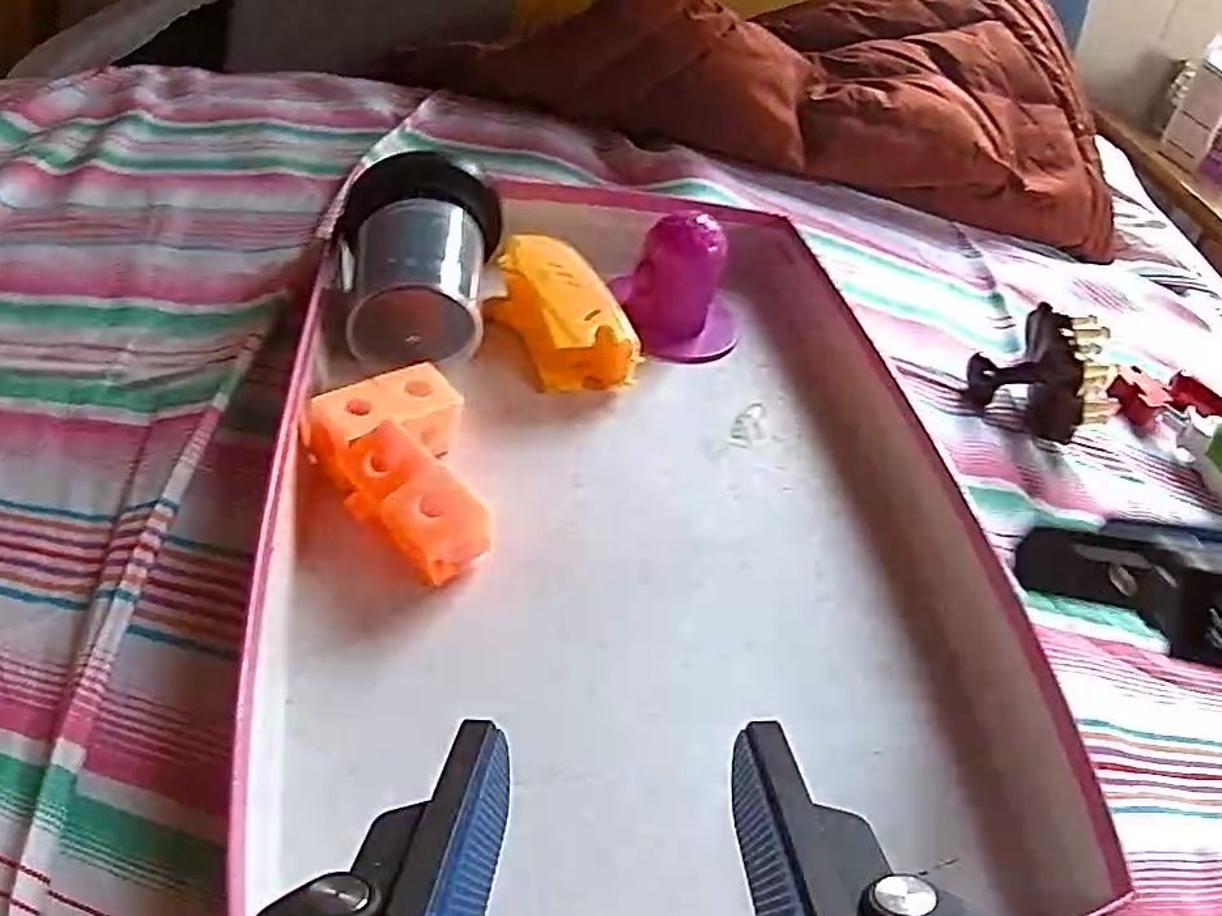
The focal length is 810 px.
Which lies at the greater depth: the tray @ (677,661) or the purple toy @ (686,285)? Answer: purple toy
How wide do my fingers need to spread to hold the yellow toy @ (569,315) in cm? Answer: 4
